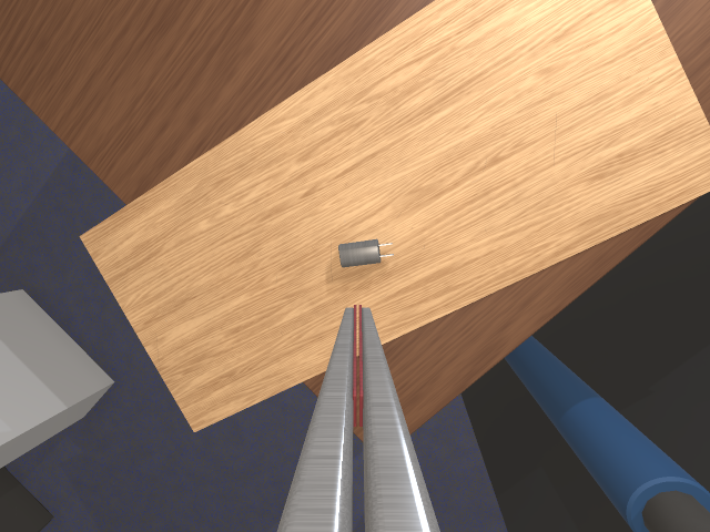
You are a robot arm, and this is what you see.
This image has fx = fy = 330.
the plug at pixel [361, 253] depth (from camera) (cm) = 37.5
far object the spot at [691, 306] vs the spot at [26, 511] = spot at [26, 511]
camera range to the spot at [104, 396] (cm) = 136.9
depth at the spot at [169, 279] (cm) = 43.5
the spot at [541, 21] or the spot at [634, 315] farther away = spot at [634, 315]
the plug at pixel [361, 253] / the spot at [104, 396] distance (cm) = 154.2
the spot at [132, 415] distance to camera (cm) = 136.2
